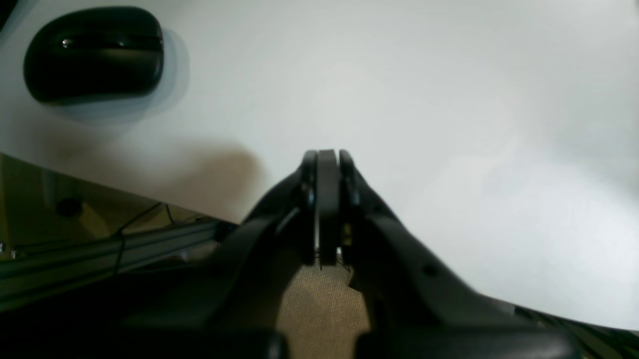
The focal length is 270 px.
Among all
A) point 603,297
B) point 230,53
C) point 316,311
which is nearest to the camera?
point 603,297

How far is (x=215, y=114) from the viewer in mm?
193

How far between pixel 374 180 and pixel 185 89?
15.1cm

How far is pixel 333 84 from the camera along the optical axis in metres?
0.178

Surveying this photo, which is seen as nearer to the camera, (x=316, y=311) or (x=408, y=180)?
(x=408, y=180)

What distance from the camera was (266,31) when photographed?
0.190 metres

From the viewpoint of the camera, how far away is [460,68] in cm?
16.2

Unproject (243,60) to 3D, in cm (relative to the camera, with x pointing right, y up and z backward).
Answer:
(-5.7, 8.7, -19.2)

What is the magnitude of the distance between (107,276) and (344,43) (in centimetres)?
49.0

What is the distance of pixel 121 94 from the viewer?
7.37 inches

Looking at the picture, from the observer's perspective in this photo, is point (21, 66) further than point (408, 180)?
Yes

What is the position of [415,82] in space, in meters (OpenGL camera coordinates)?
(0.056, 0.062, -0.167)

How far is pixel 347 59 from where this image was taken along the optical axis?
0.177 m

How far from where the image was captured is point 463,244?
0.510 feet

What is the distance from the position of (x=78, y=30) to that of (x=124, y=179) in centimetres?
10.3

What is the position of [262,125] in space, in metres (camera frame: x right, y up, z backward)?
(-0.042, 0.039, -0.186)

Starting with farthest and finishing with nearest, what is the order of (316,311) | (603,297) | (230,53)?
(316,311) → (230,53) → (603,297)

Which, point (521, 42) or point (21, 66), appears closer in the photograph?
point (521, 42)

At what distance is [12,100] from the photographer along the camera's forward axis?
0.729 feet

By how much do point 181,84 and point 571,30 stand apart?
9.81 inches

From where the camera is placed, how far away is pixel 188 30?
0.655ft

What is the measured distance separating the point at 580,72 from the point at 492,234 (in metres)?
0.102

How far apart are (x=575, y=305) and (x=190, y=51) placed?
0.290 meters
